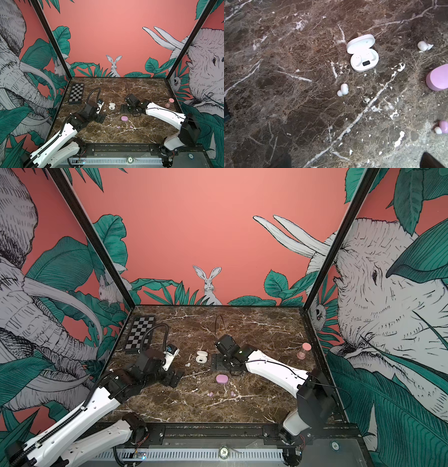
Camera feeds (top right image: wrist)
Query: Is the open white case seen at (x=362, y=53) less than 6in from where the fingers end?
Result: nope
